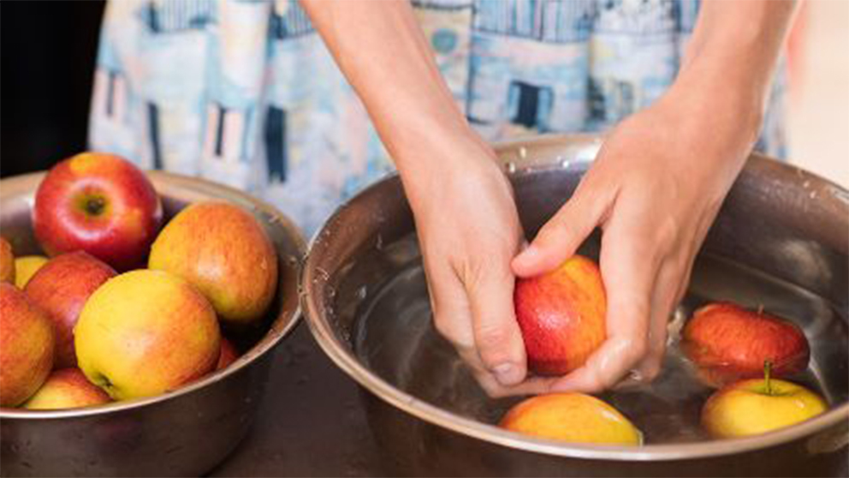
width check, the red apple at x=97, y=209 vs 3 cm: is it wider
=> yep
In this image, is the red and yellow apple at x=145, y=335 narrower than 10 cm?
=> yep
the depth at the red apple at x=97, y=209 (centimeters)?
=> 109.1
